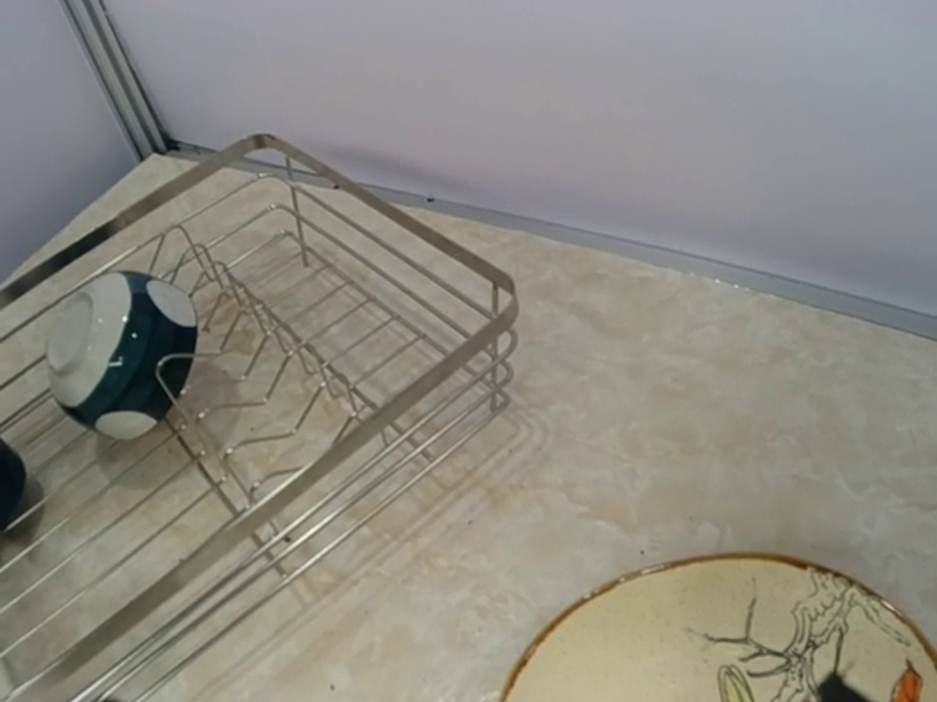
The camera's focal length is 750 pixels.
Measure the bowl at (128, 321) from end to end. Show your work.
Physical span ≈ 10.5 cm
Endpoints: (84, 425), (157, 279)
Apparent span = √((157 - 84)² + (425 - 279)²) = 163 px
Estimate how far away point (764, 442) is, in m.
0.434
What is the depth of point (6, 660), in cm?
41.3
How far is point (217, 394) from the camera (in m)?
0.539
